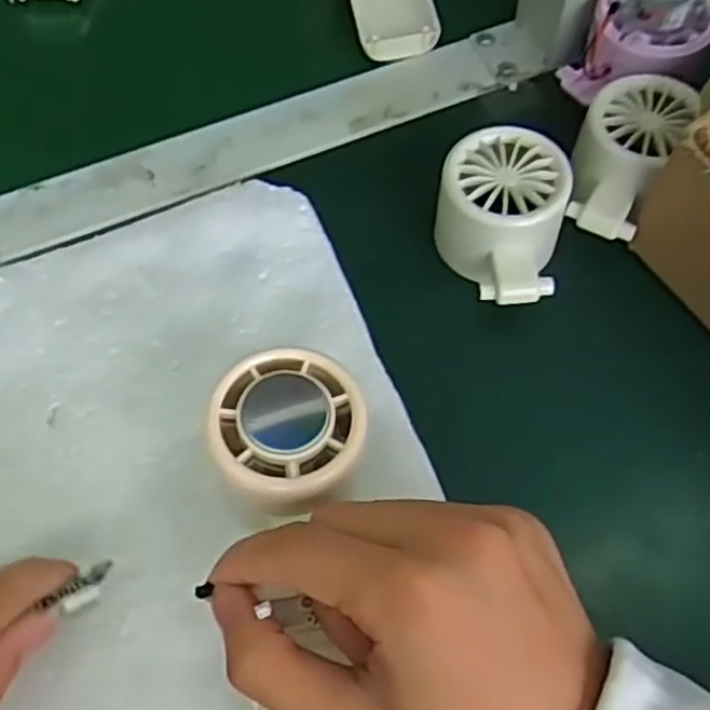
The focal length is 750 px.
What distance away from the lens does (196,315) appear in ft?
1.105

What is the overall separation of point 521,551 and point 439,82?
27.3 centimetres

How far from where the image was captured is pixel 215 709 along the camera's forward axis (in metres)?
0.265

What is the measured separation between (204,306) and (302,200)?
70mm

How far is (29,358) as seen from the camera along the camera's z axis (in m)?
0.328

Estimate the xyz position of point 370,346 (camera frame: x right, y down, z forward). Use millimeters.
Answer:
(7, -4, 327)

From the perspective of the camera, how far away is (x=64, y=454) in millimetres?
310

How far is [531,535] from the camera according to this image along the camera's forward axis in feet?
0.740

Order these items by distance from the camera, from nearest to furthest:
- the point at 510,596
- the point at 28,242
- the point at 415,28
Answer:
the point at 510,596 < the point at 28,242 < the point at 415,28

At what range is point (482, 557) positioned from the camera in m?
0.205

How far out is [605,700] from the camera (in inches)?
8.06

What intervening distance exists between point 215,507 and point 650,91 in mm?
261

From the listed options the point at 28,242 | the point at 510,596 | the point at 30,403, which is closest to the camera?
the point at 510,596

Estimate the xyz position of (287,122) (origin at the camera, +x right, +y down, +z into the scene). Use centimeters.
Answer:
(-3.5, -12.1, 39.3)

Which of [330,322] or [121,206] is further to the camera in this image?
[121,206]

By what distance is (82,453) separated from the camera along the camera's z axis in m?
0.309

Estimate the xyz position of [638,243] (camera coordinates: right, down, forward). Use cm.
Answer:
(12.7, -5.0, 33.9)

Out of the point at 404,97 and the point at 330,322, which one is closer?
the point at 330,322

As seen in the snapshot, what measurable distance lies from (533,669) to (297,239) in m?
0.215

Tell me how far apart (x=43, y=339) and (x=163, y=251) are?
0.217 ft

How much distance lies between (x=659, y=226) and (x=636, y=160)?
0.030 m

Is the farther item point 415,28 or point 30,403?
point 415,28

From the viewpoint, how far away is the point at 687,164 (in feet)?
0.950
